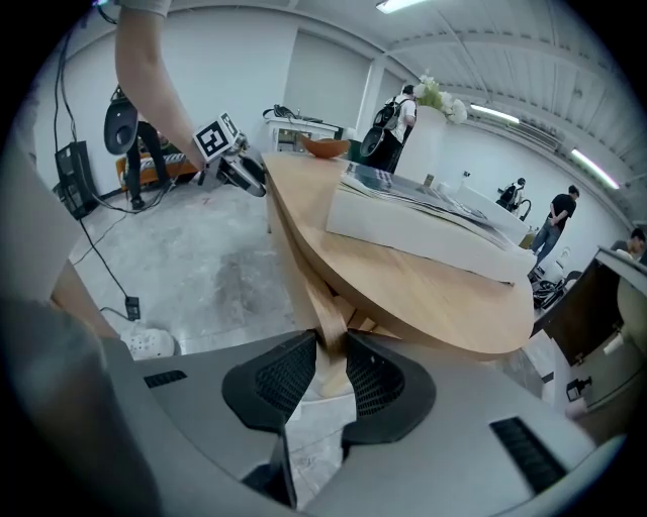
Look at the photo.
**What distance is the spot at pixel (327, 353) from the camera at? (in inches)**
approx. 4.0 in

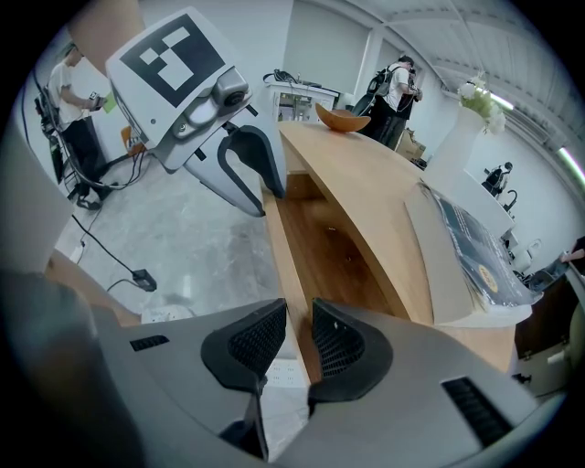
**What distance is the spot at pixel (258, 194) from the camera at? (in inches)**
approx. 34.7 in

